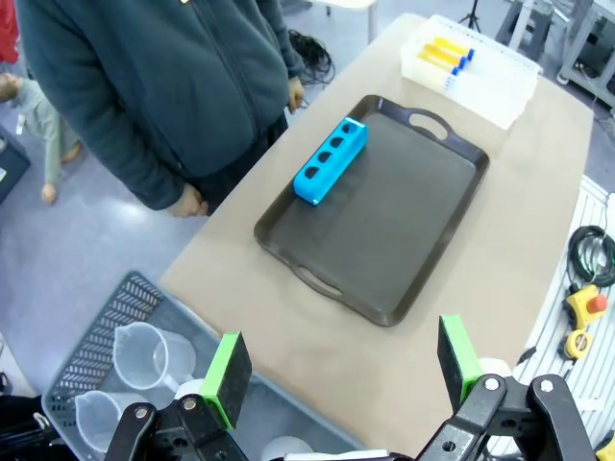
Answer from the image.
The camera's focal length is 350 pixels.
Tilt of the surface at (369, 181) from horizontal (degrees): 1
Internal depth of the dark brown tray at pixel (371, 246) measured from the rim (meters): 0.023
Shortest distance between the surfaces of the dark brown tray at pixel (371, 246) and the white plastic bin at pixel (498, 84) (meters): 0.055
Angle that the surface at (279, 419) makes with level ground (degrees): 1
